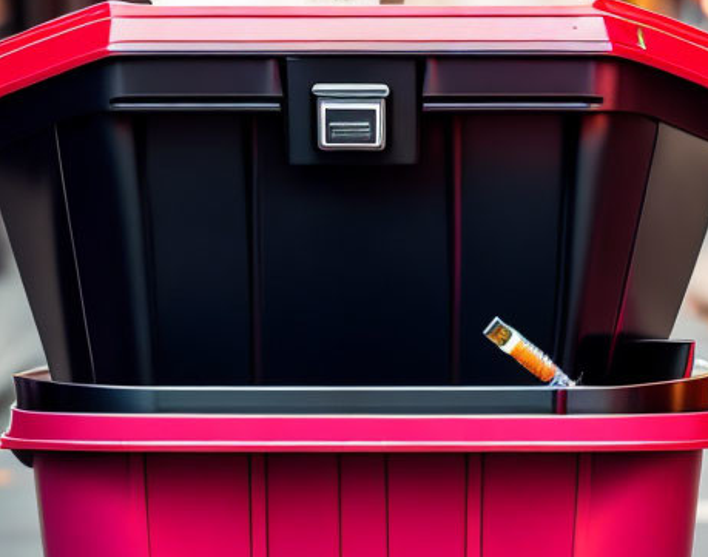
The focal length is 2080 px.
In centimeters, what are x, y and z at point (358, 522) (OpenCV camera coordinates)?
(1, 38, 324)

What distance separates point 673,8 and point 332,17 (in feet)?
154

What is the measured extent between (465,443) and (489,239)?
0.33 metres

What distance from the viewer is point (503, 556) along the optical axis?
10.6ft

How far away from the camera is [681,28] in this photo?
11.0ft

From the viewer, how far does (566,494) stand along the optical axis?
127 inches

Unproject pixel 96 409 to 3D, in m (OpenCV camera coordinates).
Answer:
(-0.40, 0.20, 3.24)

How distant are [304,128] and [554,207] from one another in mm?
410

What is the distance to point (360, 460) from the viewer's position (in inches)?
127

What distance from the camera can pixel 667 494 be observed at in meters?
3.27

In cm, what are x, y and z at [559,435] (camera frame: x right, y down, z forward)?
(31, 24, 317)

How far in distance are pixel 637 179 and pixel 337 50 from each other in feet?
1.72

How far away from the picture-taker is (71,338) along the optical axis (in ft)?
11.0

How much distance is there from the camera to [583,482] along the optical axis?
3.22 m

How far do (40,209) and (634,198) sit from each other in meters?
0.95

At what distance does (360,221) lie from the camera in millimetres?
3266

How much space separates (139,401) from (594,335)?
0.73 meters

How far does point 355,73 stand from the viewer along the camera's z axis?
10.5 feet
